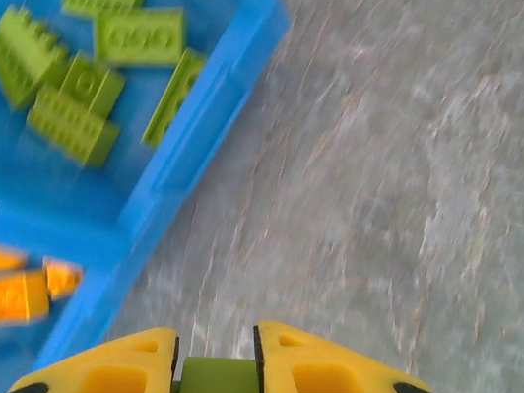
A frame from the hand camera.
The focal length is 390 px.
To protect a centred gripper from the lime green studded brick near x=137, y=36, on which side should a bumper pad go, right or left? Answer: Left.
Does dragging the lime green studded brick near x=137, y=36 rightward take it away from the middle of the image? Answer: No.
